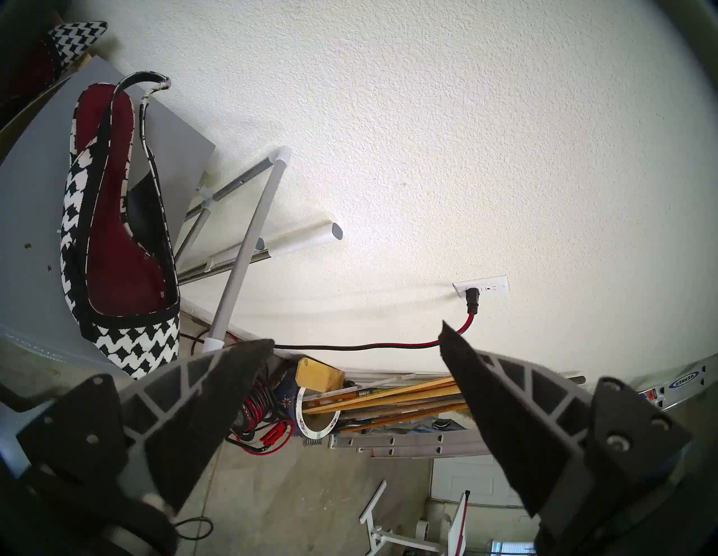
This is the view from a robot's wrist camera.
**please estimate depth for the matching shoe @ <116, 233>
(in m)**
The matching shoe @ <116, 233> lies at roughly 0.19 m from the camera.

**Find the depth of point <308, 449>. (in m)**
Point <308, 449> is at a depth of 1.64 m.

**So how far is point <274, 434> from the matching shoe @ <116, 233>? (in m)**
The estimated distance from the matching shoe @ <116, 233> to point <274, 434> is 1.16 m.

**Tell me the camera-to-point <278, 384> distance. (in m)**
The range from the camera to point <278, 384> is 1.31 m.

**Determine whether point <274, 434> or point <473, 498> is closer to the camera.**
From the camera's viewpoint, the closer of point <274, 434> and point <473, 498> is point <274, 434>.

